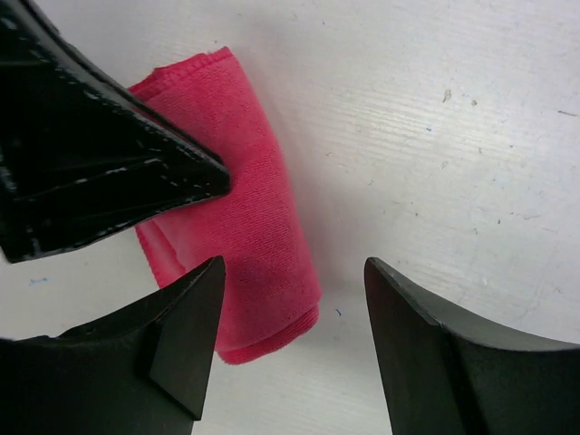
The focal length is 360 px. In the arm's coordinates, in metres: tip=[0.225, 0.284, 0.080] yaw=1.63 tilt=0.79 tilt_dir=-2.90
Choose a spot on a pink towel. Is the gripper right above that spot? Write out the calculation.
Pink towel: at (202, 92)
Going straight down, the gripper lands at: (304, 254)
Offset right in the image ≈ -0.042 m
Offset up in the image ≈ 0.075 m
Image right, in the arm's axes = (cos(yaw), sin(yaw)) = (cos(1.63), sin(1.63)) = (-0.059, 0.998)
Image up, in the arm's axes = (-sin(yaw), cos(yaw)) = (-0.998, -0.059)
Move = offset right * image right + offset up * image up = -0.042 * (-0.059, 0.998) + 0.075 * (-0.998, -0.059) = (-0.072, -0.046) m
Target = tip + move = (0.225, 0.284) + (-0.072, -0.046) = (0.153, 0.238) m
Distance to move = sqrt((-0.072)^2 + (-0.046)^2) = 0.085 m
Lined up (within 0.02 m)? 0.085 >= 0.02, so no
